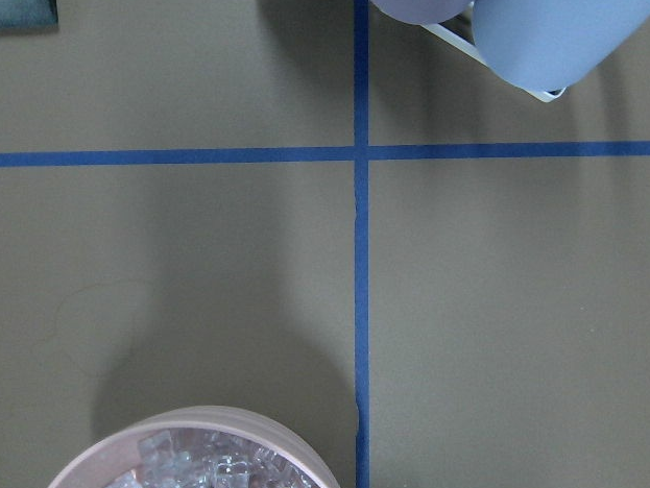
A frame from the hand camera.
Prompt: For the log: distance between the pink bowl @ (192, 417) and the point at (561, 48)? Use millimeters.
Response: 279 millimetres

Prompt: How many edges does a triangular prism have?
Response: Nine

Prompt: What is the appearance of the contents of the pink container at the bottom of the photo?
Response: Clear, ice-like pieces

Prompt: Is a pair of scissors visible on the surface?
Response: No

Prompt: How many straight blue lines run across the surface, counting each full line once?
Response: Two

